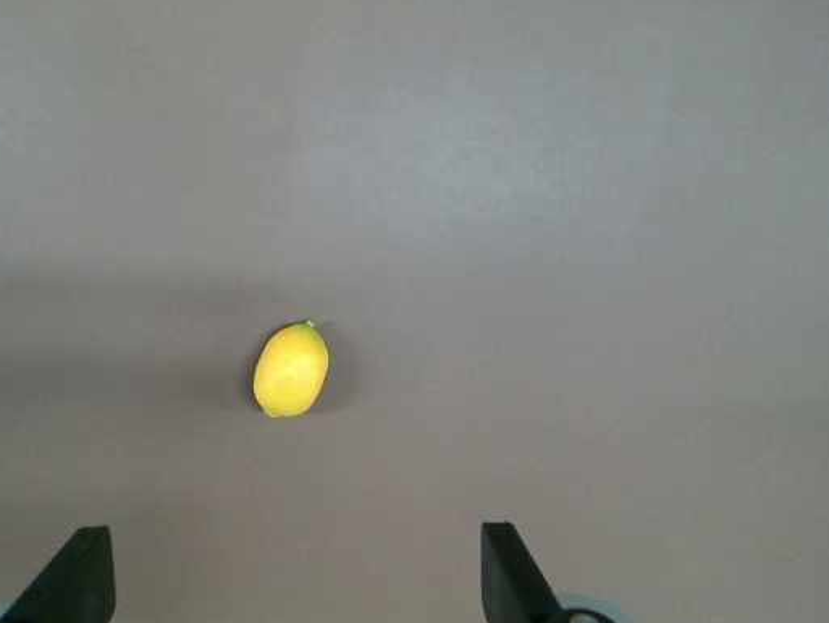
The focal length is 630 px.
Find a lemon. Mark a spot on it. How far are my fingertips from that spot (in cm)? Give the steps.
Where the fingertips would meet: pixel (299, 533), depth: about 16.4 cm
Lemon: pixel (291, 371), depth: about 54.8 cm
Forward = object depth - fingertip depth = 54.8 - 16.4 = 38.4 cm
Right of the fingertips: about -3.2 cm
Down from the fingertips: about -0.2 cm
Distance = sqrt(forward^2 + right^2 + down^2) = sqrt(38.4^2 + (-3.2)^2 + (-0.2)^2) = 38.5 cm
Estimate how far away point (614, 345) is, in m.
0.60
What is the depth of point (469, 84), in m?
0.56
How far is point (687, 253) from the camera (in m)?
0.58
